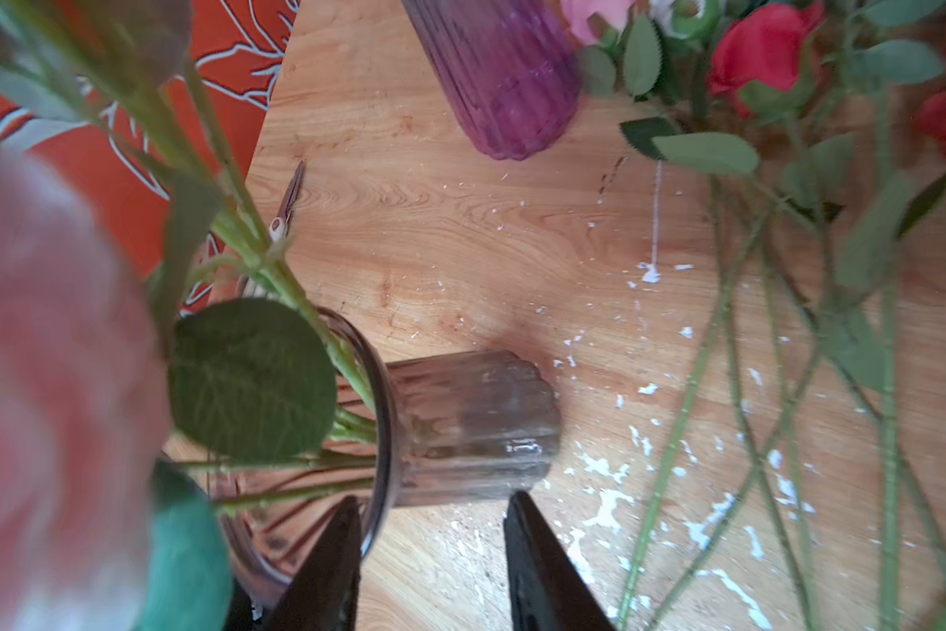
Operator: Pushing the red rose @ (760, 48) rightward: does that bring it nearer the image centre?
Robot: No.
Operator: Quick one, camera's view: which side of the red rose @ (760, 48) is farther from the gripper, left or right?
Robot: Right.
